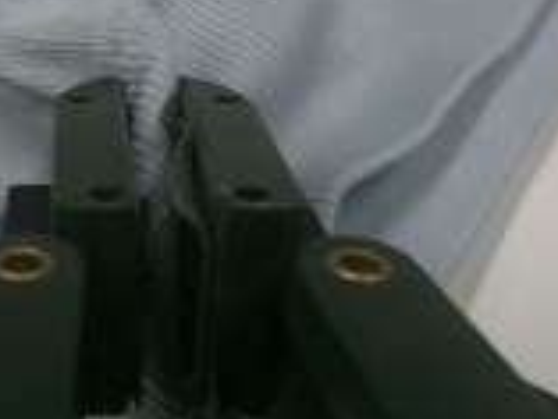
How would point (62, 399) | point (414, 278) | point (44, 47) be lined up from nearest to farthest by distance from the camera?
1. point (62, 399)
2. point (414, 278)
3. point (44, 47)

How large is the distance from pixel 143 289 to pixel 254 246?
1.6 centimetres

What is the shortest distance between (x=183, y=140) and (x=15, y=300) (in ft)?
0.122

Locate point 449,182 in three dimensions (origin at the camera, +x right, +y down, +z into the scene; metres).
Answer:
(0.021, -0.004, 0.108)

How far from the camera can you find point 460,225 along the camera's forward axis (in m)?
0.108

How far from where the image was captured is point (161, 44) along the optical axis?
0.106 m

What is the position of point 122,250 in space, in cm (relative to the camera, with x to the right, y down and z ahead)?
(-1.6, 0.4, 7.9)

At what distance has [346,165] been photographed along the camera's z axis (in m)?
0.108

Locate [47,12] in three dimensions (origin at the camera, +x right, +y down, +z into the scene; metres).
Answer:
(-0.033, -0.028, 0.105)

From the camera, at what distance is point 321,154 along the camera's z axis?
0.108 metres

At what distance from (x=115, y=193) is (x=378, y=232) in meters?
0.040

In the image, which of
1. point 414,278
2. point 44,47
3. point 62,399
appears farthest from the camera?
point 44,47

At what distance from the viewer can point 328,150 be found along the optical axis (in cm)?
10.8

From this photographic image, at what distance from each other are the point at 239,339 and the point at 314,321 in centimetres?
1.3

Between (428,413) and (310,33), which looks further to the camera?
(310,33)

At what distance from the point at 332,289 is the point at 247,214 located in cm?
1.1

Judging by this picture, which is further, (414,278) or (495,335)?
(495,335)

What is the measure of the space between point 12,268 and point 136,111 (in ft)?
0.120

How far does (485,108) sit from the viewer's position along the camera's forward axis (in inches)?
4.43

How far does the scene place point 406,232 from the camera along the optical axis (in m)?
0.106

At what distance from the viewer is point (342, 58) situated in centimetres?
11.4

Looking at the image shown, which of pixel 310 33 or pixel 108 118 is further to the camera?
pixel 310 33

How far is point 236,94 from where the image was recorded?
0.101 meters
